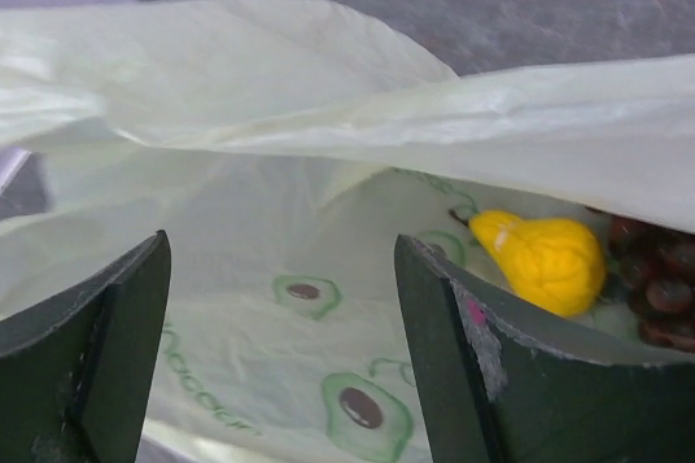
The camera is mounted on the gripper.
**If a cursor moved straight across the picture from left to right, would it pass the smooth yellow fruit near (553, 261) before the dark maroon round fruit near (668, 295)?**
Yes

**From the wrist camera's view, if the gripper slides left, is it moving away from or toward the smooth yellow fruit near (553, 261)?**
Away from

